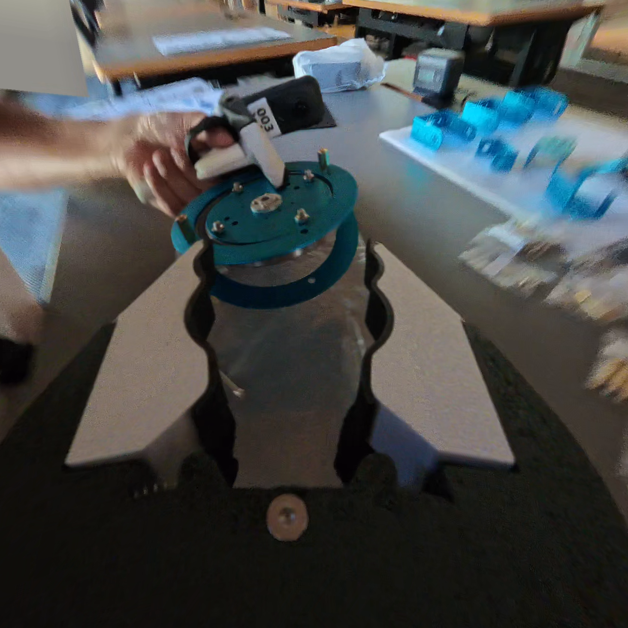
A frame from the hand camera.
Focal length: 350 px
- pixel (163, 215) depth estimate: 36.2 centimeters.
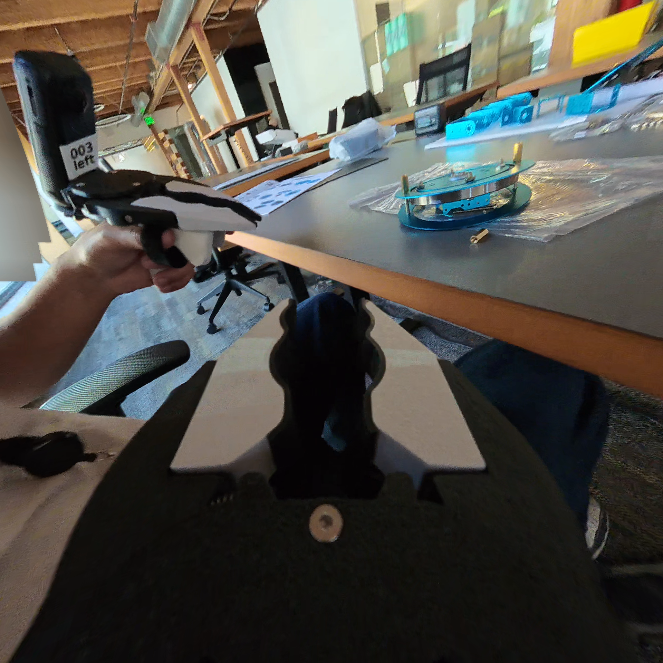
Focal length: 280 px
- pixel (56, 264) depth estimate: 28.4 centimeters.
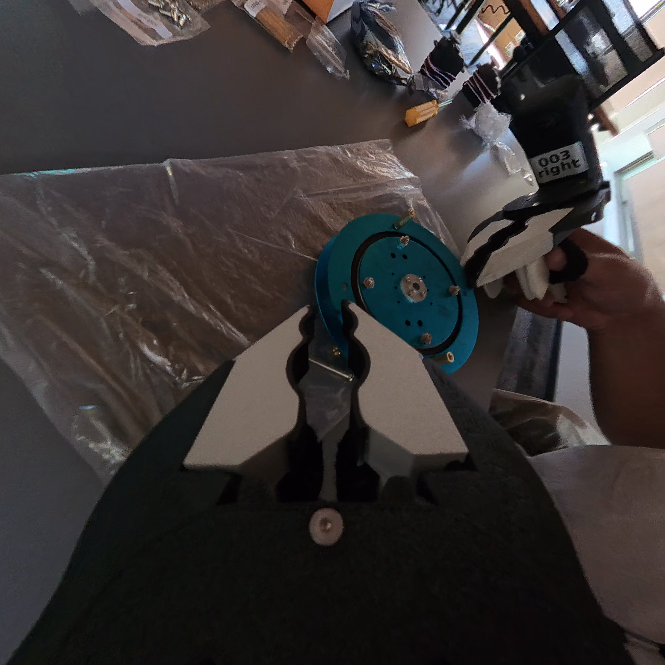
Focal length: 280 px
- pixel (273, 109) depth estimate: 21.3 centimeters.
